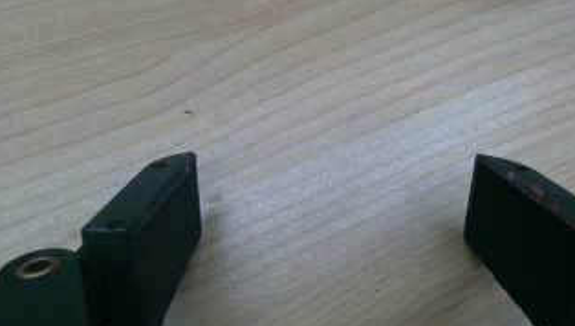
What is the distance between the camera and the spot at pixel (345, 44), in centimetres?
About 14.1cm.
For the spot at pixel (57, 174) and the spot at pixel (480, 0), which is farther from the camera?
The spot at pixel (480, 0) is more distant.
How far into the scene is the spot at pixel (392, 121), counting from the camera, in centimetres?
I'd say 12.6cm.
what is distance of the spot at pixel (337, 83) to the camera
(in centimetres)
13.3cm or so.
